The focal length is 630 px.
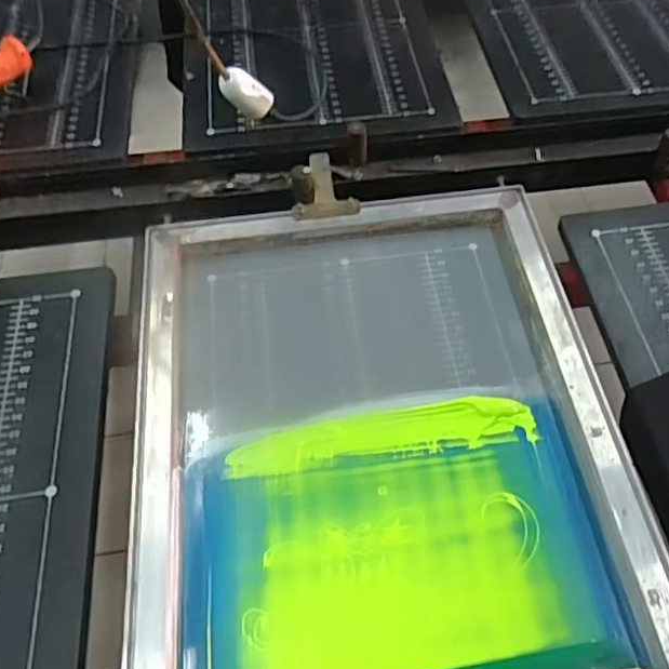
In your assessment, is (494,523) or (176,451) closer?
(494,523)

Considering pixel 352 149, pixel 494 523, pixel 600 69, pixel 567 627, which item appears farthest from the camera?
pixel 600 69

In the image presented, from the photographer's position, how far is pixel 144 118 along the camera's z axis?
2065mm

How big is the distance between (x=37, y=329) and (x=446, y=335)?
456 millimetres

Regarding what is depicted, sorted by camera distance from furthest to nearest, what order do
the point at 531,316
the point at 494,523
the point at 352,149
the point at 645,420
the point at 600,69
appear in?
the point at 600,69, the point at 352,149, the point at 531,316, the point at 645,420, the point at 494,523

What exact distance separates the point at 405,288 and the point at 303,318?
0.125 meters

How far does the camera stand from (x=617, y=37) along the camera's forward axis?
100.9cm

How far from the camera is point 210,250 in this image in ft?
2.551

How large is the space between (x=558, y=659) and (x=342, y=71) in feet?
2.845

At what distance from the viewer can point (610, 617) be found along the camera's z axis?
0.500 m

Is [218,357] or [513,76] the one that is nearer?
[218,357]

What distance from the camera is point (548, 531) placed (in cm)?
55.1

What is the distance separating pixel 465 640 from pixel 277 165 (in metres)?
0.625

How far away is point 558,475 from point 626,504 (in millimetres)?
72

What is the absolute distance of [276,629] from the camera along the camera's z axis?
52.4 centimetres

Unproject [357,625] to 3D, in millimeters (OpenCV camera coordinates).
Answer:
(20, 252, 522)

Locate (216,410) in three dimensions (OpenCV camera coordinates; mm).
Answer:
(-122, 82, 672)

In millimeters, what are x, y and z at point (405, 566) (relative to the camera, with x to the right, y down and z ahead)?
(65, 210, 545)

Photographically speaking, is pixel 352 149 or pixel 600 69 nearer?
pixel 352 149

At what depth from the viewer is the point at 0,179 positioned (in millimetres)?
844

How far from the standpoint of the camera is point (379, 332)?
707 millimetres

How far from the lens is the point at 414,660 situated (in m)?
0.503

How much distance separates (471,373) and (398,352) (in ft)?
0.276
